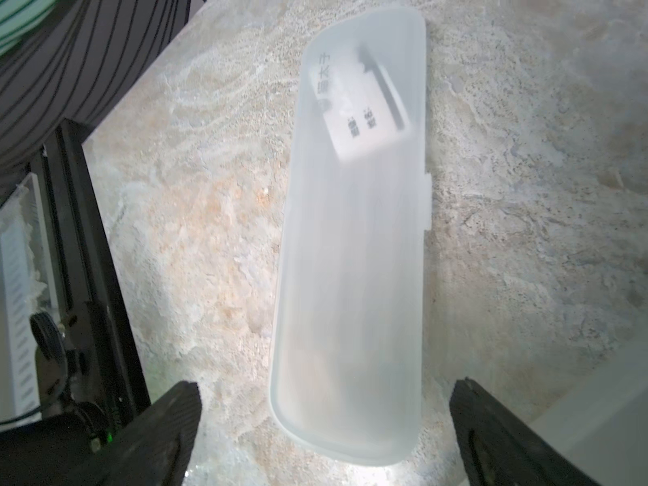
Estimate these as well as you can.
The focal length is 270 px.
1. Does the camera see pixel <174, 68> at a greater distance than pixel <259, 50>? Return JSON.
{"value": true}
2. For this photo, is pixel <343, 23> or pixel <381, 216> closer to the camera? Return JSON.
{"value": "pixel <381, 216>"}
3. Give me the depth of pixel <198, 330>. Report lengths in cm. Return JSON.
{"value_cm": 17.8}
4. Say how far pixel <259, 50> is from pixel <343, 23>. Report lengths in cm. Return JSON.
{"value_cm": 6.8}
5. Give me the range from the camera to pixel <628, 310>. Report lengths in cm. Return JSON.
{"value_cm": 10.6}
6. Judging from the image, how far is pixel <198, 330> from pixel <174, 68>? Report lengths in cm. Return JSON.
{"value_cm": 21.2}
